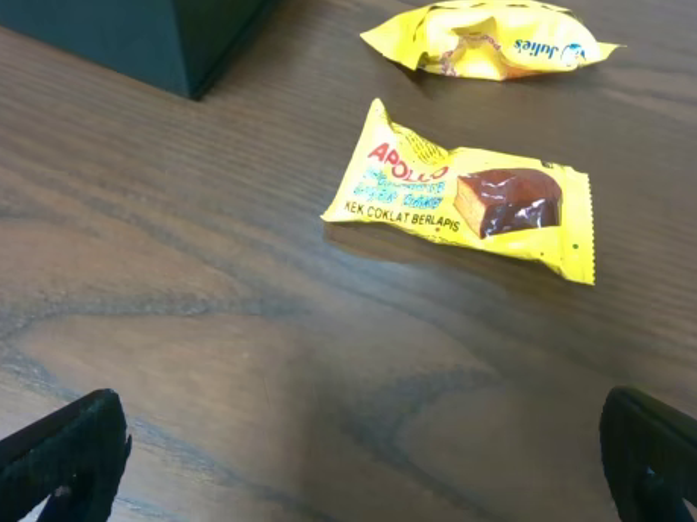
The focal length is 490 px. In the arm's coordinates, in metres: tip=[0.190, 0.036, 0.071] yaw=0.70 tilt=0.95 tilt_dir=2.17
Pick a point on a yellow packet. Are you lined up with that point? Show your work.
Yellow packet: pixel (503, 204)
Spot straight below the gripper: (322, 468)
Gap right in the image ≈ 0.066 m
Gap up in the image ≈ 0.095 m
Image right, in the arm's axes = (cos(yaw), sin(yaw)) = (cos(0.70), sin(0.70)) = (0.765, 0.644)
Image up, in the arm's axes = (-sin(yaw), cos(yaw)) = (-0.644, 0.765)
Move = gap right × image right + gap up × image up = 0.066 × (0.765, 0.644) + 0.095 × (-0.644, 0.765) = (-0.011, 0.115) m
Target = tip + move = (0.190, 0.036) + (-0.011, 0.115) = (0.179, 0.151) m
Length of the move = √((-0.011)² + 0.115²) = 0.116 m
Lined up (within 0.02 m)? 0.116 ≥ 0.02, so no
